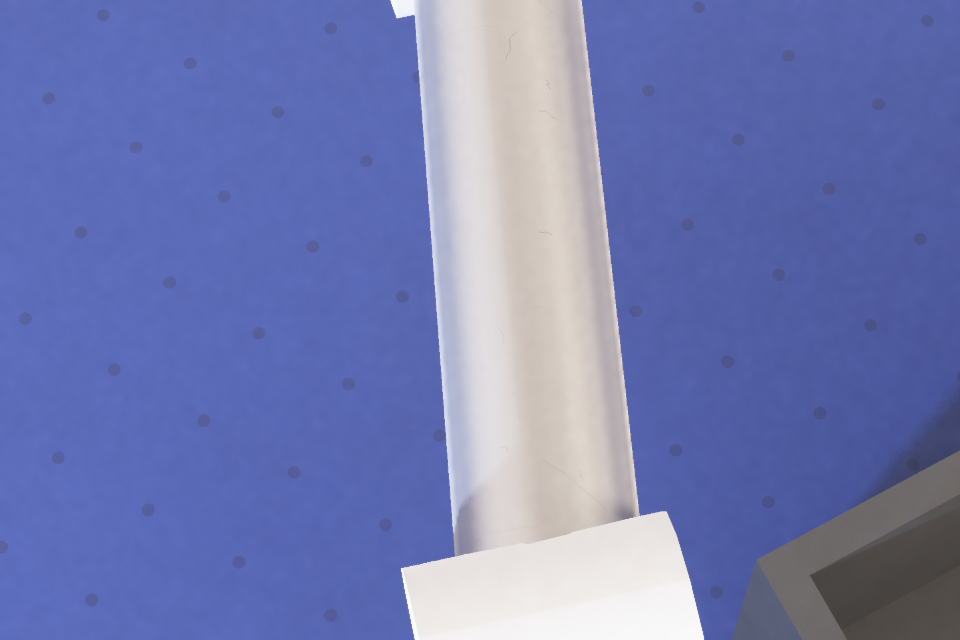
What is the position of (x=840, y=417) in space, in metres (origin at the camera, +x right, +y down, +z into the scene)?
(0.142, 0.038, 1.408)

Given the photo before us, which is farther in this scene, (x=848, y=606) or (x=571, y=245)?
(x=848, y=606)

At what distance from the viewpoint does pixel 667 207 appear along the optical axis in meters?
1.43

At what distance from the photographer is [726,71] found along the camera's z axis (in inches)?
57.06

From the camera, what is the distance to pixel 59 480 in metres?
1.40

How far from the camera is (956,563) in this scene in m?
1.38

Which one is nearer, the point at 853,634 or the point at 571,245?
the point at 571,245

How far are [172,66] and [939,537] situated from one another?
37.8 centimetres

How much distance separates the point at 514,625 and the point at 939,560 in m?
0.55

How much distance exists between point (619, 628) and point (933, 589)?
58.1cm

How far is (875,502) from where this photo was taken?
122.5 cm

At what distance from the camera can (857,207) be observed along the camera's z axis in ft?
4.70

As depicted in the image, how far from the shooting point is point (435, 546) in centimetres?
139.5

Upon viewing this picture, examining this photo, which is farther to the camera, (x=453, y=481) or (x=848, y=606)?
(x=848, y=606)

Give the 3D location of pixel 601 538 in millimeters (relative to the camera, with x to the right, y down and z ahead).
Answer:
(29, 51, 841)

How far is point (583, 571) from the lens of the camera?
0.83 m

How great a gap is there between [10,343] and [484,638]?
0.63 meters

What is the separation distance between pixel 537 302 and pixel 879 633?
20.80 inches

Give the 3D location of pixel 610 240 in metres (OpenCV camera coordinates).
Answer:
(0.052, -0.032, 1.430)

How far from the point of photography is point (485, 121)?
0.92 meters

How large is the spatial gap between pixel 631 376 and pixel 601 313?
0.52 meters
